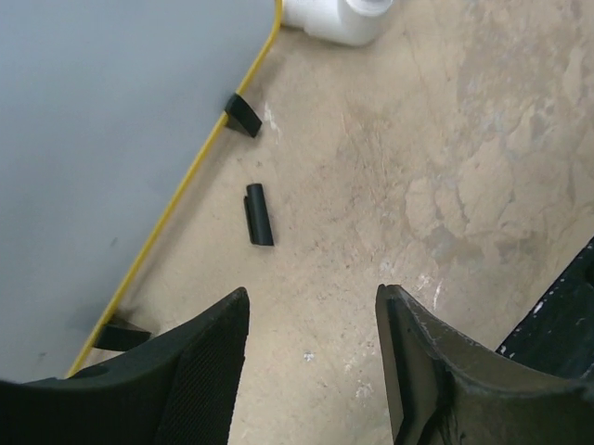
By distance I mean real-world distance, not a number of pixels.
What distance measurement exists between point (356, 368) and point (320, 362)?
0.026m

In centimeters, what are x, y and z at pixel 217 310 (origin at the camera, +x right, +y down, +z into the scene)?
(-2.2, 2.5, 11.6)

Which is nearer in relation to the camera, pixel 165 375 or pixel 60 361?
pixel 165 375

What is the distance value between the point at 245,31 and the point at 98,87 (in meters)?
0.097

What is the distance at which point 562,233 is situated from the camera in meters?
0.291

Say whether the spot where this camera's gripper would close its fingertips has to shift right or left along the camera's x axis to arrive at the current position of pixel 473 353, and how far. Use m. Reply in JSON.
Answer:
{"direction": "right", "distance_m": 0.029}

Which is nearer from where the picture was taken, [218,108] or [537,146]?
[218,108]

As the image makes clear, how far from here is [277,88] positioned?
28.0 centimetres

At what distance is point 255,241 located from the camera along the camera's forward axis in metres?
0.263

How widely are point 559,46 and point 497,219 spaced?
158mm

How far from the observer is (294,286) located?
26.9 centimetres

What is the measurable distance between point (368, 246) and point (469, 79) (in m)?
0.153

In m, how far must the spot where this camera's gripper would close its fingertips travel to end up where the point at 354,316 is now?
0.132

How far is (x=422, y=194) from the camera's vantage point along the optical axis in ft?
0.928

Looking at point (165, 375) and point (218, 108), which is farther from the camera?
point (218, 108)

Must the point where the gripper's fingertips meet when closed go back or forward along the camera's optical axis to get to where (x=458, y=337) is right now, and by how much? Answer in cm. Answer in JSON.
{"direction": "back", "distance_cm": 5.6}

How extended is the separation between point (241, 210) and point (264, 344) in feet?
0.292

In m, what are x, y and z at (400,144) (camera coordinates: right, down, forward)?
(0.076, -0.057, 0.285)

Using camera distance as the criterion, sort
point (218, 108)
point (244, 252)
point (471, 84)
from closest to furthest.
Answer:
point (218, 108), point (244, 252), point (471, 84)

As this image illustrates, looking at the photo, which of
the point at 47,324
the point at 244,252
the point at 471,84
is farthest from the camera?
the point at 471,84

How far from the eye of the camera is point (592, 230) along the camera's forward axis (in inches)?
11.54

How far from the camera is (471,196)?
286 mm

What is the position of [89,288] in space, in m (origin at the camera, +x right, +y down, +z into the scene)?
(-0.106, 0.034, 0.218)

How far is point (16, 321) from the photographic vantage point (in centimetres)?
18.8

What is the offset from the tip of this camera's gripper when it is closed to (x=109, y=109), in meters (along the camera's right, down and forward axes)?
(-0.089, -0.074, 0.033)

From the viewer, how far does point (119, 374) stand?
0.235ft

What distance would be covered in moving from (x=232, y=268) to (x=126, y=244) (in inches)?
2.61
